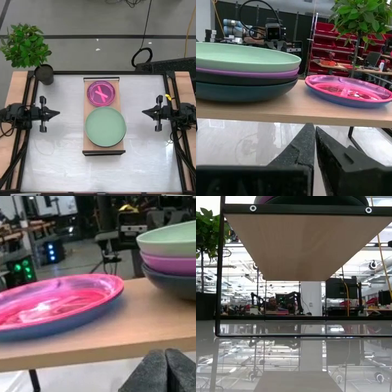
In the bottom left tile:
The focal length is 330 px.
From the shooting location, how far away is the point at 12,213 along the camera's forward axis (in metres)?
4.700

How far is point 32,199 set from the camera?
15.089 ft

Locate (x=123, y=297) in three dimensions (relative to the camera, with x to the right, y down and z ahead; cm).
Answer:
(2.8, 0.4, 35.2)

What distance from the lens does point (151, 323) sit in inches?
10.50

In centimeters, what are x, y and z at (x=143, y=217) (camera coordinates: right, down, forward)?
(8.4, -14.0, 61.1)

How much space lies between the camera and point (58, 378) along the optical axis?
0.531 meters

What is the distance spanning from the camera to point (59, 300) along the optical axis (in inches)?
14.92

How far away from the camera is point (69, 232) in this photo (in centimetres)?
457.0

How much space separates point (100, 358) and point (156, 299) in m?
0.103

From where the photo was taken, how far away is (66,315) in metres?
0.279

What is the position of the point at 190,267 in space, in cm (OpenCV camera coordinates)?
(7.0, -2.0, 24.7)

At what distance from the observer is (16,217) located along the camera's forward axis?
4.544 m
